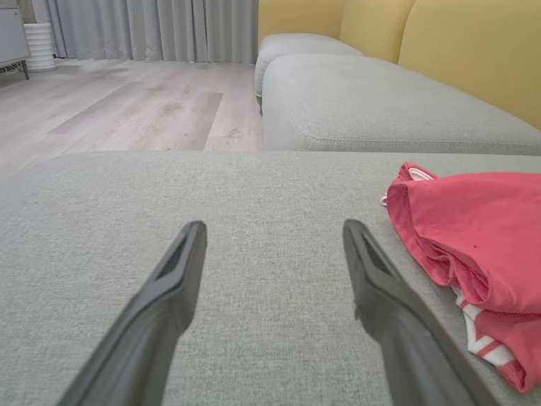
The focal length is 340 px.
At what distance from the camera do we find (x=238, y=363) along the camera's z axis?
176 mm

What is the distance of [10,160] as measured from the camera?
4.137ft

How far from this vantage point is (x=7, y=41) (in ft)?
7.339

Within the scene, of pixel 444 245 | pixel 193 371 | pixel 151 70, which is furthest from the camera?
pixel 151 70

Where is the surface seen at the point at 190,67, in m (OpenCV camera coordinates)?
(-0.748, -1.268, 3.190)

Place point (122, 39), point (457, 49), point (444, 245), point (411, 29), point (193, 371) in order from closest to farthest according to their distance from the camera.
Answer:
point (193, 371), point (444, 245), point (457, 49), point (411, 29), point (122, 39)

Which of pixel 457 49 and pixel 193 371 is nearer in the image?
pixel 193 371

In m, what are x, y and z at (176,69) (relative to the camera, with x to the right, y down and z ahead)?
(-0.835, -1.186, 3.030)

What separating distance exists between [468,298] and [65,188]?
14.11 inches

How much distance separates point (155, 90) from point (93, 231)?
227.6cm

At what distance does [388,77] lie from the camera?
967mm

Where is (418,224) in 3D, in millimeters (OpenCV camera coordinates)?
(104, 15, 240)

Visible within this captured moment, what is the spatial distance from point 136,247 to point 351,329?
6.33 inches

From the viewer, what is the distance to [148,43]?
3.372 m

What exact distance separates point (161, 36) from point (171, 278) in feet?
12.509

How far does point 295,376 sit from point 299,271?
2.94 inches

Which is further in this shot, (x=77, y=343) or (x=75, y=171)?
(x=75, y=171)

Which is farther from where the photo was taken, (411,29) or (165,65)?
(165,65)

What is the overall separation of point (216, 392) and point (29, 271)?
0.161m

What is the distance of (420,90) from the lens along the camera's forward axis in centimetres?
84.7

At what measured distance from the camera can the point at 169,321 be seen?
2.93 inches

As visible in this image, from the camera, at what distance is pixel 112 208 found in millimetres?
301

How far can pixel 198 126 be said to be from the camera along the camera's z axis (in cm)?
167.6
